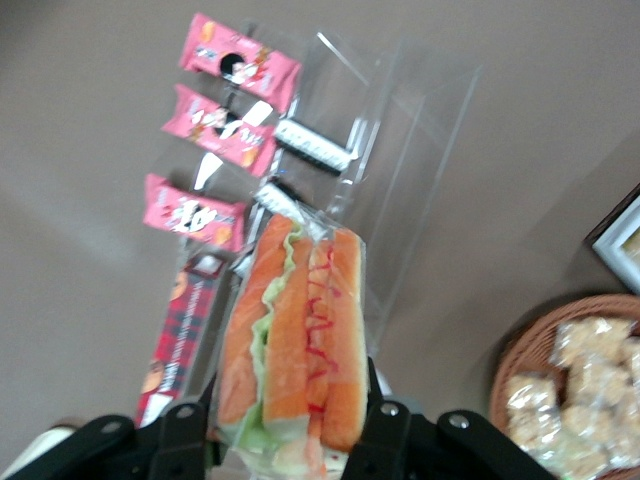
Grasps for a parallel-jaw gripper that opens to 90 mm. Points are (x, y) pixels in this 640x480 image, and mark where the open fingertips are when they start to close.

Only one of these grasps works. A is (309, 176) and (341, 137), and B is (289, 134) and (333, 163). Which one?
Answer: A

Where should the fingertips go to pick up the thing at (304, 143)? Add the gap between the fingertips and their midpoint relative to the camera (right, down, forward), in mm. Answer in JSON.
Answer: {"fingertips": [[299, 172], [323, 125]], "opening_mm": 51, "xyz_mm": [-13, -90, 380]}

